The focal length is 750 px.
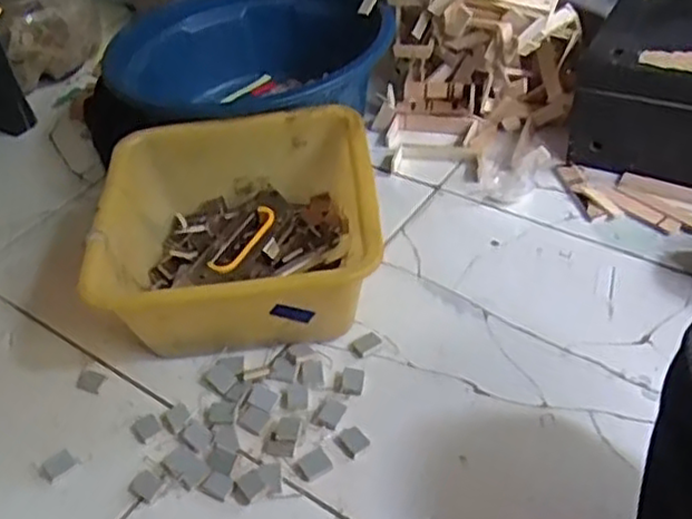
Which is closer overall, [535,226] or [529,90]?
[535,226]

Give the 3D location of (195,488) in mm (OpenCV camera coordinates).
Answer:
(-125, 191, 622)

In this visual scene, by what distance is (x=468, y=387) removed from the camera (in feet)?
2.223

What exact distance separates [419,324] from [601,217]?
0.241 meters

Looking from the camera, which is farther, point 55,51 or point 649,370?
point 55,51

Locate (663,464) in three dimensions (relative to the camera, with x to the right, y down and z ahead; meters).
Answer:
(0.184, 0.119, 0.442)

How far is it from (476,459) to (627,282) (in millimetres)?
251

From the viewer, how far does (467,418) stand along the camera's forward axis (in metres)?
0.656

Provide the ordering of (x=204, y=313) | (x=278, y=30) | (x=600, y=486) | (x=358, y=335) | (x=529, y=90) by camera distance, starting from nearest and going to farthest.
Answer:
1. (x=600, y=486)
2. (x=204, y=313)
3. (x=358, y=335)
4. (x=529, y=90)
5. (x=278, y=30)

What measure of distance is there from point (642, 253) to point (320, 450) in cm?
39.6

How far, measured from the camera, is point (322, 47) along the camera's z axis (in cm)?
103.4

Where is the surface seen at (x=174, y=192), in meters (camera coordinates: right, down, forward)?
(-0.194, -0.076, 0.844)

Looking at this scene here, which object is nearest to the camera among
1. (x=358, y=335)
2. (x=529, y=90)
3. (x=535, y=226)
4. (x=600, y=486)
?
(x=600, y=486)

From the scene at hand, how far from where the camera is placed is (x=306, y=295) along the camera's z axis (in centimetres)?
65.6

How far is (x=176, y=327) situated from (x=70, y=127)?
534 mm

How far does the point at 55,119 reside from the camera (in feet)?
3.553

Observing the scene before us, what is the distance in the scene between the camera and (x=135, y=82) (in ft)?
2.885

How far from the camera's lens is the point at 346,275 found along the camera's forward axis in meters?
0.648

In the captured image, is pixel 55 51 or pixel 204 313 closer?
pixel 204 313

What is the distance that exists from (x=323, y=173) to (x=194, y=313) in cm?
25.6

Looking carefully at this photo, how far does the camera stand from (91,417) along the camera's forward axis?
68.5 cm

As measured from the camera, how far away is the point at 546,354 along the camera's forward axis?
0.700 metres

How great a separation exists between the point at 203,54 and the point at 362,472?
0.684 m
